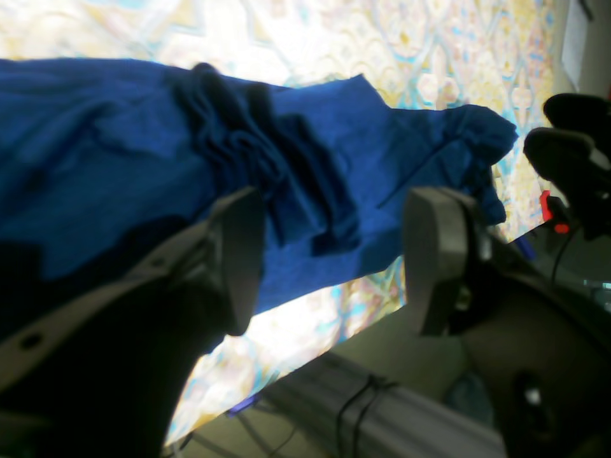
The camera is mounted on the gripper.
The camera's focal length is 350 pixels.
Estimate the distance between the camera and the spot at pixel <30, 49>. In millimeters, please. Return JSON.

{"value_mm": 166}

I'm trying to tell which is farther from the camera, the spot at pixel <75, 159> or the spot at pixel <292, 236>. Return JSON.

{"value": "spot at pixel <292, 236>"}

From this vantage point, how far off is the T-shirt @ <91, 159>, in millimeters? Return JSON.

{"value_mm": 172}

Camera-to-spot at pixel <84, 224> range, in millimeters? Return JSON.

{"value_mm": 173}

